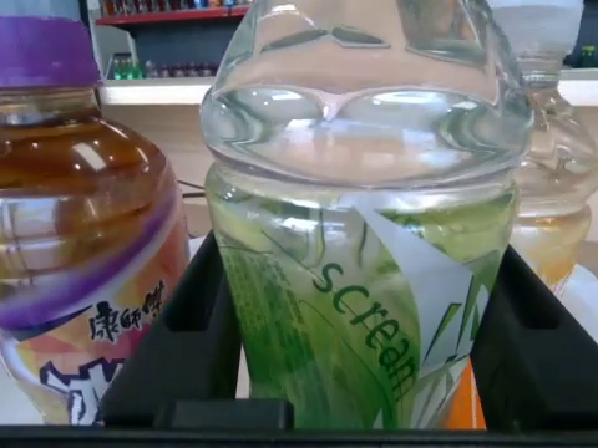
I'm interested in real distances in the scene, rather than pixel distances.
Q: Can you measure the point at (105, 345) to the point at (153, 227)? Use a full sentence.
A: Measured in 3D, the distance from the point at (105, 345) to the point at (153, 227) is 0.033 m.
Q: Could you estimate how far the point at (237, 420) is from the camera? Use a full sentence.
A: From the lens, the point at (237, 420) is about 0.061 m away.
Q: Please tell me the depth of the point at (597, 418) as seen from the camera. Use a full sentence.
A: The camera is separated from the point at (597, 418) by 0.061 m.
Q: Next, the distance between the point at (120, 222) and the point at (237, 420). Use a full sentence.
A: Taking depth into account, the point at (120, 222) and the point at (237, 420) are 0.065 m apart.
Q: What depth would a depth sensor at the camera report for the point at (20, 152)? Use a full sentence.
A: The picture puts the point at (20, 152) at a depth of 0.103 m.
